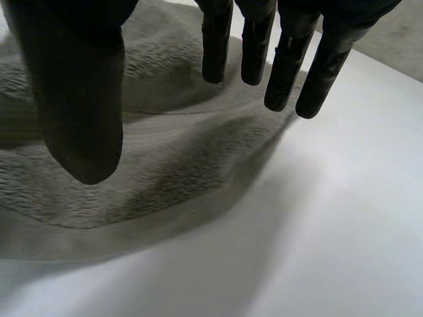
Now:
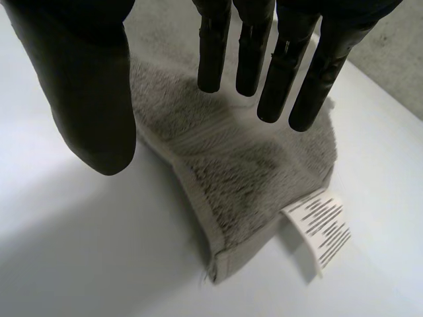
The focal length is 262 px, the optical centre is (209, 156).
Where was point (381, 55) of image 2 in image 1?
[402, 45]
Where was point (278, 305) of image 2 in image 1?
[345, 293]
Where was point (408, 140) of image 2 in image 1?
out of view
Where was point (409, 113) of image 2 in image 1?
out of view
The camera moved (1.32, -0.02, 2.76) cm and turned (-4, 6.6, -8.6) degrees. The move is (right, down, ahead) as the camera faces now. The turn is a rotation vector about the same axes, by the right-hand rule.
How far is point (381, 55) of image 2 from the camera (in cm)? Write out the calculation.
In image 1: (402, 45)
Lens distortion: small
Corrected for the turn = (402, 45) rotated by (4, -6.6, 8.6) degrees = (378, 59)
Parallax in y = 59 - 55 = 4 px, too small to triangulate
Estimated depth ~ 58.5 cm
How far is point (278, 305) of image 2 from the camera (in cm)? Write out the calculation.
In image 1: (345, 293)
Lens distortion: small
Corrected for the turn = (345, 293) rotated by (4, -6.6, 8.6) degrees = (286, 280)
Parallax in y = 280 - 305 = -25 px
Pixels from centre = 280 - 156 = 124 px
Depth = (focal length * move down - pixels from centre * move ahead) / parallax = (262 * (-0.02) - 124 * 2.76) / (-25) = (-5.24 - 342.24) / (-25) = -347.48 / (-25) = 13.9 cm
